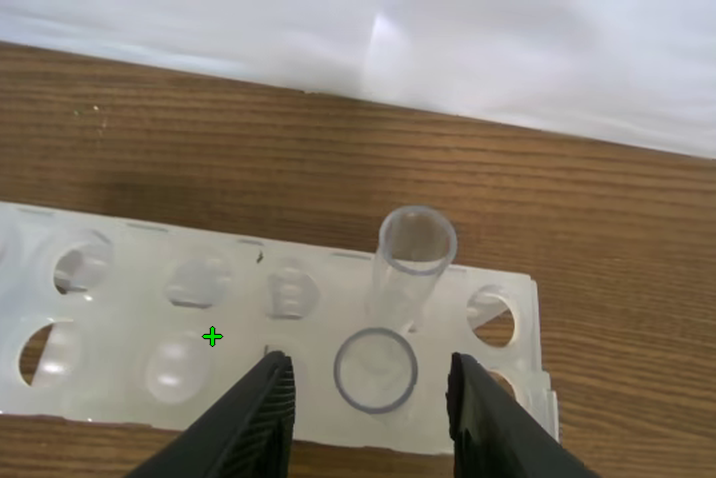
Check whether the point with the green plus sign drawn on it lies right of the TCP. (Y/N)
N
